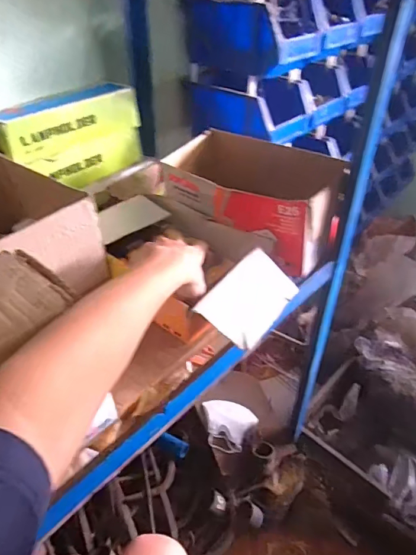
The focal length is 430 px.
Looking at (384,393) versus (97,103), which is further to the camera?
(384,393)

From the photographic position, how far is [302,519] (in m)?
1.028

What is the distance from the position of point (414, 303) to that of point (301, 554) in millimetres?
790

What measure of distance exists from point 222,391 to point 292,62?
2.478 feet

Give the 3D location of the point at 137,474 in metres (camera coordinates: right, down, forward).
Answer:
(-0.145, 0.406, 0.885)

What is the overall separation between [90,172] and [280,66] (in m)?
0.392

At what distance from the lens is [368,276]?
1.515 metres

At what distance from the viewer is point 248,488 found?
92.0 cm

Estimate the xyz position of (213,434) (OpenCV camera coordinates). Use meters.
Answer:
(0.013, 0.345, 0.945)

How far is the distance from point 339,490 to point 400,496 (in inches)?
6.63

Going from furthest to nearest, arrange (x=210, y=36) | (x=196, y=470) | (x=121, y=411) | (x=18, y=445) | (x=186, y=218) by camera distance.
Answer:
(x=196, y=470), (x=210, y=36), (x=186, y=218), (x=121, y=411), (x=18, y=445)

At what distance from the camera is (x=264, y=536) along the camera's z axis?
1000 mm

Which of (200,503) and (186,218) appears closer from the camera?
(186,218)

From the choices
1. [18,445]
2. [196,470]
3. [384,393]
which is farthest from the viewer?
[384,393]

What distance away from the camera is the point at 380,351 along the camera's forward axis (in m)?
1.150

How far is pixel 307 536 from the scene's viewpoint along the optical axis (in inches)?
39.98

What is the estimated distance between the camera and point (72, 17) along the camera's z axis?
71.6 centimetres

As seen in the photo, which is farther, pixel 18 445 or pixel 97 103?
pixel 97 103

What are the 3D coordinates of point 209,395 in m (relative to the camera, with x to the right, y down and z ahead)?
(0.003, 0.295, 1.073)

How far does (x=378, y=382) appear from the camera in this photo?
1.078m

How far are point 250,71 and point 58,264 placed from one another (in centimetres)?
55.9

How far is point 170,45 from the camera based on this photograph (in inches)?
35.45

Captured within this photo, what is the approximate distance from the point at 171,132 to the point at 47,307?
29.15 inches
